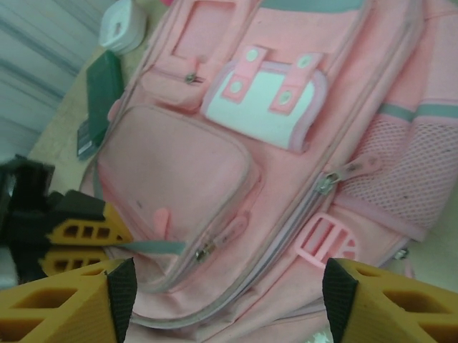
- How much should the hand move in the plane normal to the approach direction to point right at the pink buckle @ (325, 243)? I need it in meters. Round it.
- 0.07 m right and 0.06 m down
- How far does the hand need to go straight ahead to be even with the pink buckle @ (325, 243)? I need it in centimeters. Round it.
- 8 cm
